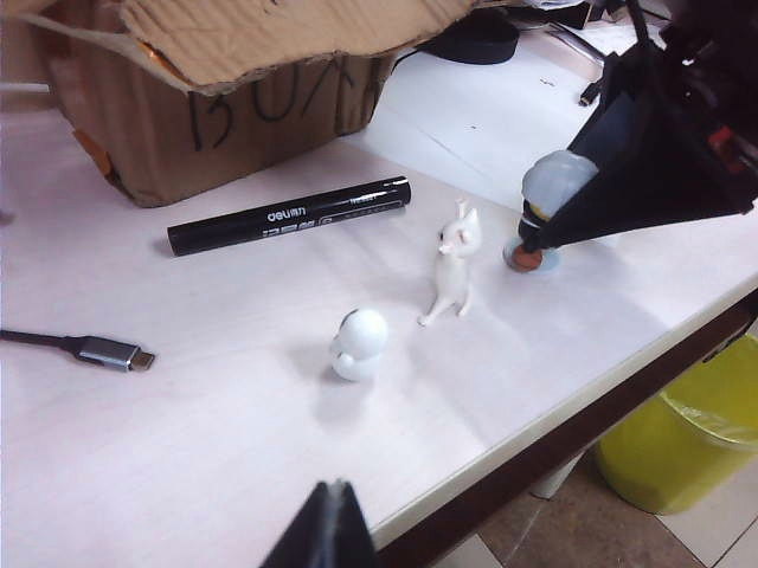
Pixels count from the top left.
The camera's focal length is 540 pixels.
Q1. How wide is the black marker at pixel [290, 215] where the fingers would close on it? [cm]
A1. About 1.8 centimeters across.

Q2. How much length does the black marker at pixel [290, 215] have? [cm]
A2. around 14.0 centimeters

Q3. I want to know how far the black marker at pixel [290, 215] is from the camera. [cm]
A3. Roughly 29.7 centimeters.

